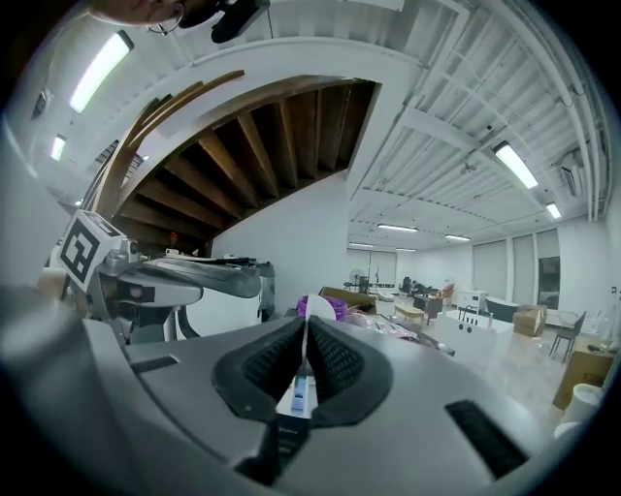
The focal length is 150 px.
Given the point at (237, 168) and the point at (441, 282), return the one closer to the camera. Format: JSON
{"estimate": "point at (237, 168)"}
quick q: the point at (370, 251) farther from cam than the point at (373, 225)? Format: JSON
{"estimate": true}
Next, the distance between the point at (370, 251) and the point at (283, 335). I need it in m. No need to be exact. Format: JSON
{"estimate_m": 5.2}
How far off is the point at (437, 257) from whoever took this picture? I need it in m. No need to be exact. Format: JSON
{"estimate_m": 4.2}
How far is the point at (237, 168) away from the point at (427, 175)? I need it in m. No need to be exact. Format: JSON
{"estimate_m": 2.6}
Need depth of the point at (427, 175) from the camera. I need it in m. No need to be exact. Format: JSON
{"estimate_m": 1.8}
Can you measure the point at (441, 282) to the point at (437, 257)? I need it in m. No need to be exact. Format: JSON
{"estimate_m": 0.9}
